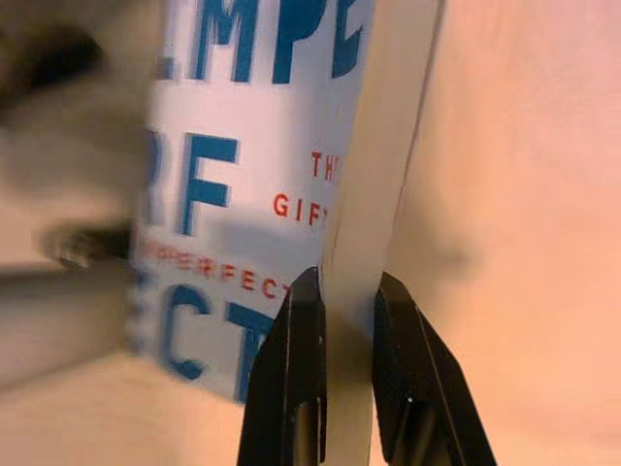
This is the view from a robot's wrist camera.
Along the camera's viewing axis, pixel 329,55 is 12.6 cm out.
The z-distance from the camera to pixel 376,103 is 8.6 cm.
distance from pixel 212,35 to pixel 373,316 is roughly 12.1 cm
